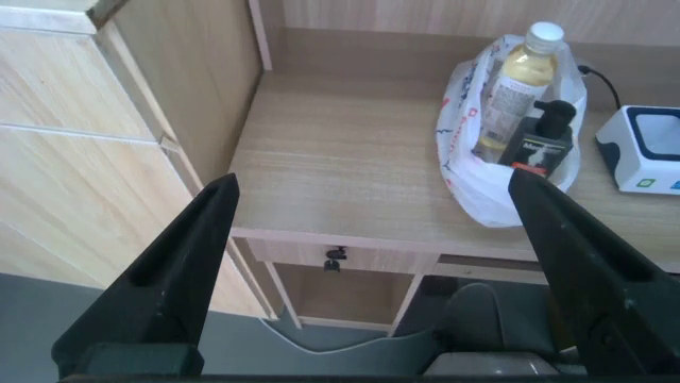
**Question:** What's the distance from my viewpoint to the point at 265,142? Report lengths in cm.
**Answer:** around 53.3 centimetres

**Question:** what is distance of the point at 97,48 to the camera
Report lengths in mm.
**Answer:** around 293 millimetres

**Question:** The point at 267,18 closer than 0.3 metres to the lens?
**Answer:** no

